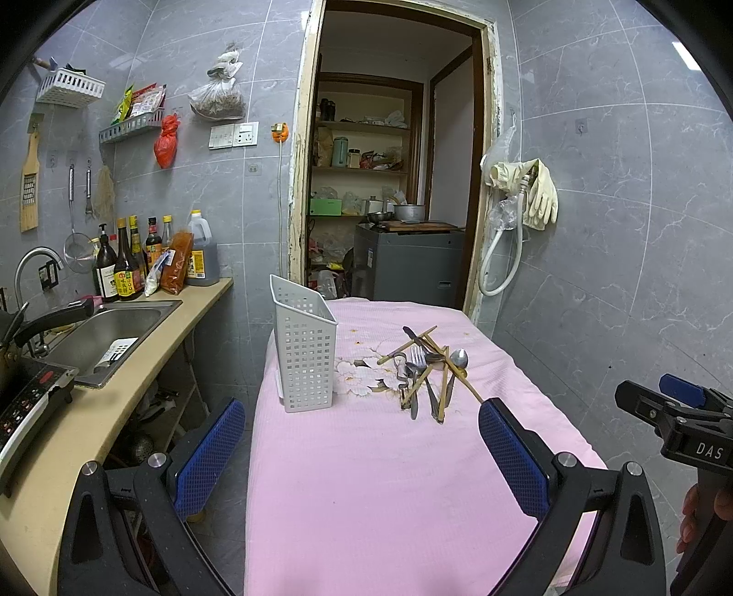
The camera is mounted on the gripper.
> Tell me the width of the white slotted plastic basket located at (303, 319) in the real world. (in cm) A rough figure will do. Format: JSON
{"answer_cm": 7}
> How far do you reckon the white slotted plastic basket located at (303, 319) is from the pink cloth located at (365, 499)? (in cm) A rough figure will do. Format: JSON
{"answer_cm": 21}
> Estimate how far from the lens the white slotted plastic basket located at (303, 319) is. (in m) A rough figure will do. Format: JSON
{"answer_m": 0.32}
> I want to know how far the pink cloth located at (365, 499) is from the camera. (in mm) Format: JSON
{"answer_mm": 257}
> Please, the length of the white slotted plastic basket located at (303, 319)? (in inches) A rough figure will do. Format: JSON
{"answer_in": 7}
